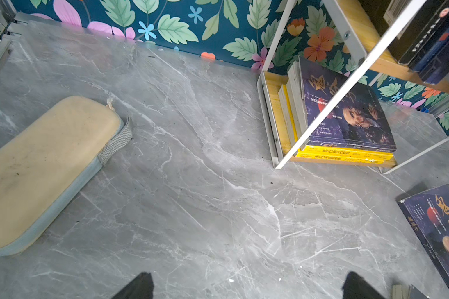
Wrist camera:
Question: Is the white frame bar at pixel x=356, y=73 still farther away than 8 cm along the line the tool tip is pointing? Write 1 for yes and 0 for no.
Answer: 1

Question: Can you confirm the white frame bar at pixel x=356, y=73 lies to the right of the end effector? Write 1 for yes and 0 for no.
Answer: 1

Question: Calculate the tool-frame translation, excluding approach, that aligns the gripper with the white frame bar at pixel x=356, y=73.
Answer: 10.8 cm to the right, 8.3 cm up

